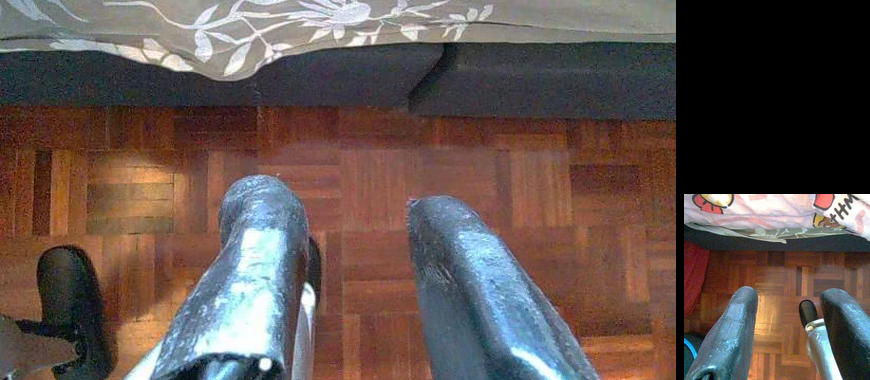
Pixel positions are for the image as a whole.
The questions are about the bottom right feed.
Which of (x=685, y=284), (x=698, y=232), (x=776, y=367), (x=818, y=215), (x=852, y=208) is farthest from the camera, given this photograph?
(x=776, y=367)

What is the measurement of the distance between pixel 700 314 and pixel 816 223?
67.7 cm

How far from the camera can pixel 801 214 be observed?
0.957 feet

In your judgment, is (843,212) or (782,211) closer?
(843,212)

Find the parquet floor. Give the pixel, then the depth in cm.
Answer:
(781,283), 70.1 cm

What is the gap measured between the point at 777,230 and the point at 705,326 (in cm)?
58.4

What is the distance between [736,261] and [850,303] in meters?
0.70

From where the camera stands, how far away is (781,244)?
0.54 meters

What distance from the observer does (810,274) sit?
68.7cm

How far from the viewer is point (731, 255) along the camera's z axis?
72.4cm

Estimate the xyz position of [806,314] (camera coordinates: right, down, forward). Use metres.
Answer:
(0.119, 0.114, 0.638)

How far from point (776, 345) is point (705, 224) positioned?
21.76 inches

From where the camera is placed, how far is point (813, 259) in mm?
685

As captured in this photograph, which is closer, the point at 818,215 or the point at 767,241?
the point at 818,215

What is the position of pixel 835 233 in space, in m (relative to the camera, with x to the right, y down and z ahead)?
(0.147, -0.134, 0.387)

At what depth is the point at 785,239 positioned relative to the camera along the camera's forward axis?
18.88 inches

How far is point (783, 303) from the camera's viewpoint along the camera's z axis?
699mm

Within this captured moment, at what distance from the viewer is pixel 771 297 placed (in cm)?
70.5
